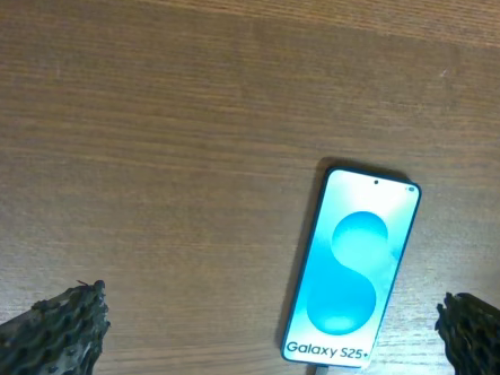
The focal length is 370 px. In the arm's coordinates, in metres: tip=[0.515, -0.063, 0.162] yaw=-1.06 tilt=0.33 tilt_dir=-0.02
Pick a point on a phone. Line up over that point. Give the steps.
Phone: pixel (366, 211)
Going straight down, the gripper lands at: (238, 186)
Error right in the picture ≈ 0.092 m
Error up in the picture ≈ -0.018 m
Picture right, in the arm's axes = (cos(yaw), sin(yaw)) = (cos(-1.06), sin(-1.06)) = (0.489, -0.872)
Picture up, in the arm's axes = (-sin(yaw), cos(yaw)) = (0.872, 0.489)
Move = error right · picture right + error up · picture up = 0.092 · (0.489, -0.872) + (-0.018) · (0.872, 0.489) = (0.029, -0.089) m
Target = tip + move = (0.515, -0.063) + (0.029, -0.089) = (0.544, -0.152) m
Distance to move = √(0.029² + (-0.089)²) = 0.094 m
Already lined up (within 0.02 m)? 0.094 ≥ 0.02, so no
